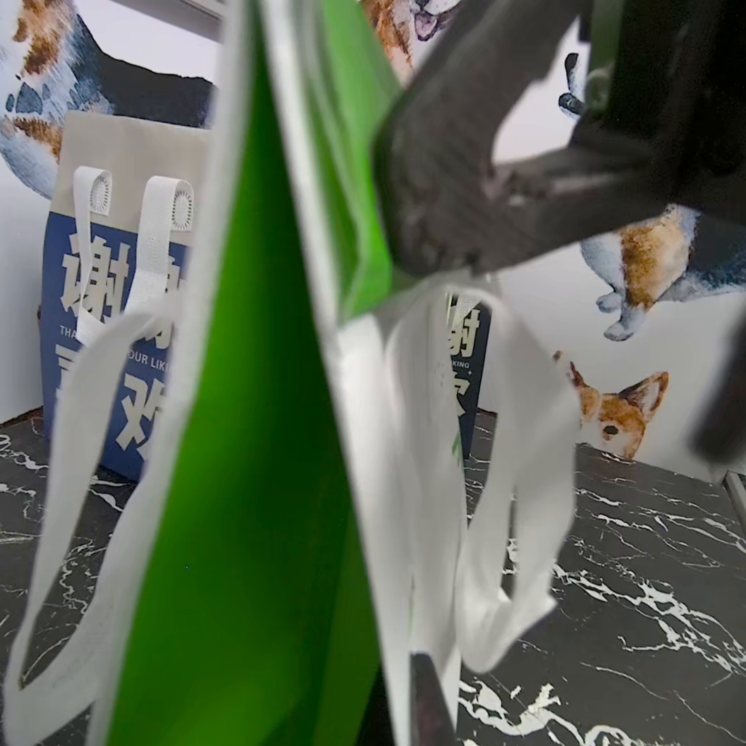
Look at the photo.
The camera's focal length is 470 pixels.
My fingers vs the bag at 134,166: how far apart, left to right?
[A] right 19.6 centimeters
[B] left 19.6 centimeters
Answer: B
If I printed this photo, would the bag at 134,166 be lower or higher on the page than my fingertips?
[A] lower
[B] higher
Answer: B
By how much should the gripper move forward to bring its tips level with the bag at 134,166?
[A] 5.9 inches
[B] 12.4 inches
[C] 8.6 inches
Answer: B
